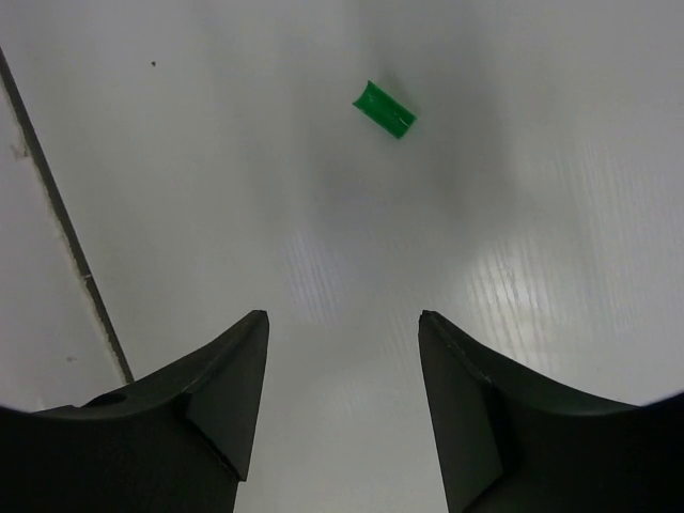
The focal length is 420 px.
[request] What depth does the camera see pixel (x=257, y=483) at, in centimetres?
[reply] 33.4cm
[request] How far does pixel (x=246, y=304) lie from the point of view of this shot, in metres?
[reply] 0.298m
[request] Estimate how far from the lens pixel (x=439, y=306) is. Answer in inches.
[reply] 10.4in
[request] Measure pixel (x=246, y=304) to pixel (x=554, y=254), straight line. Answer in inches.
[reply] 8.0in
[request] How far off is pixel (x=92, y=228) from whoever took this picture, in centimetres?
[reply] 31.6cm
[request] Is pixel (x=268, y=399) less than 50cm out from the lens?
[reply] yep
